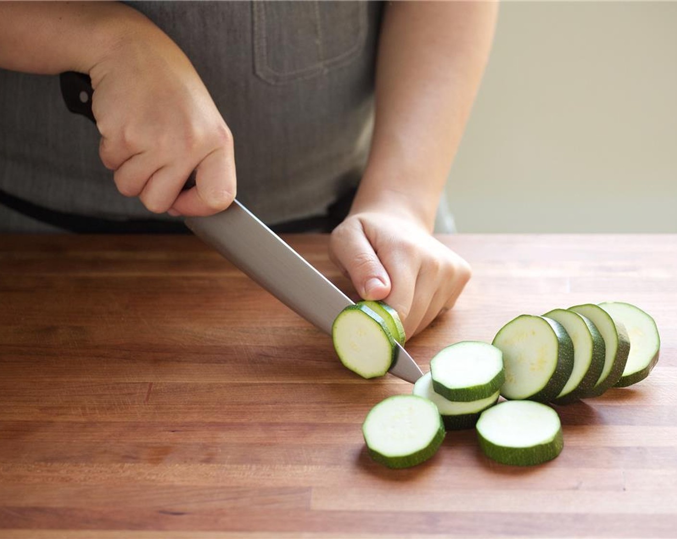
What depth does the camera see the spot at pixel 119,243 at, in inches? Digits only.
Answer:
36.5
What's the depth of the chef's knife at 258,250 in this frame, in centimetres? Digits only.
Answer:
78.2
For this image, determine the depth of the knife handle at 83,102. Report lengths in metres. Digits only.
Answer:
0.800
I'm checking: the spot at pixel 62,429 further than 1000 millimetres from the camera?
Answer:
No.
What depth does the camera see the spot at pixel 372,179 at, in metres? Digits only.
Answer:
0.884
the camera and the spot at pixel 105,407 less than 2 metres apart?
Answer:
Yes.
